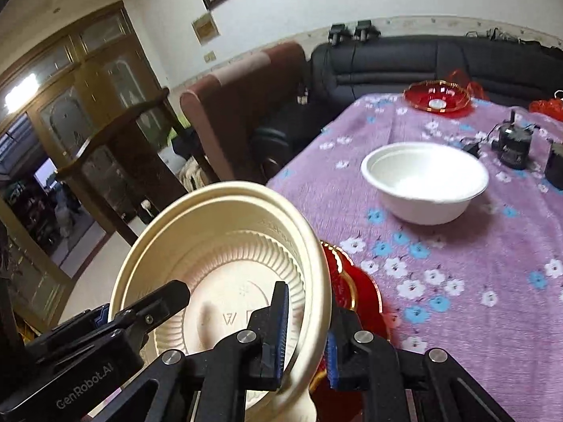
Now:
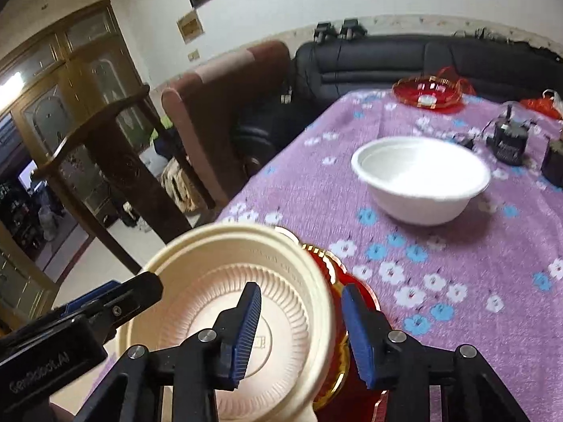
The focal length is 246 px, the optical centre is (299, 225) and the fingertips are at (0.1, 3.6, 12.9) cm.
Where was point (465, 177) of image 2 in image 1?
[465, 181]
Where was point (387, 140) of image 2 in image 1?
[397, 145]
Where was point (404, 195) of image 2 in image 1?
[406, 198]
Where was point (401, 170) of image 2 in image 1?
[407, 175]
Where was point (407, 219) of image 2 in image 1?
[411, 219]
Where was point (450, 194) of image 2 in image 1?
[448, 197]
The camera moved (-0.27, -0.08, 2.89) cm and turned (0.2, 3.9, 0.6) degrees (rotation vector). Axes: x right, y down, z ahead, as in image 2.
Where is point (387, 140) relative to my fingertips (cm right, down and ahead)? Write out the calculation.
Same point in image 1: (397, 145)
Lens distortion: too large to triangulate
Depth ≈ 28.3 cm
Right of the camera ≈ 11.2 cm
Down from the camera ≈ -10.8 cm
Offset = (right, down, depth) − fingertips = (11.2, -10.8, 28.3) − (0.1, 3.6, 12.9) = (11.1, -14.4, 15.4) cm
Is that point where the fingertips would close? no
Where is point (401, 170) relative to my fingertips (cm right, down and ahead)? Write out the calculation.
Same point in image 1: (407, 175)
Lens distortion: too large to triangulate
Depth ≈ 28.2 cm
Right of the camera ≈ 12.8 cm
Down from the camera ≈ -6.8 cm
Offset = (right, down, depth) − fingertips = (12.8, -6.8, 28.2) − (0.1, 3.6, 12.9) = (12.7, -10.4, 15.3) cm
Is that point where the fingertips would close? no
